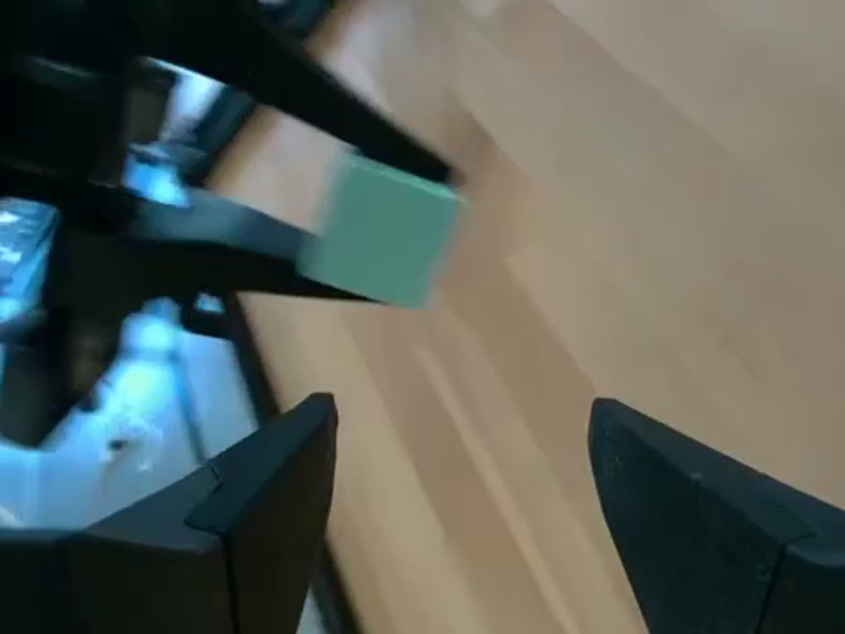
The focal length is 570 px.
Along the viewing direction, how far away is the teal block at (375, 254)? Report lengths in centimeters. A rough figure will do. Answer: 16cm
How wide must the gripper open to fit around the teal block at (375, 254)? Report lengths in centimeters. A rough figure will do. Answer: 3cm
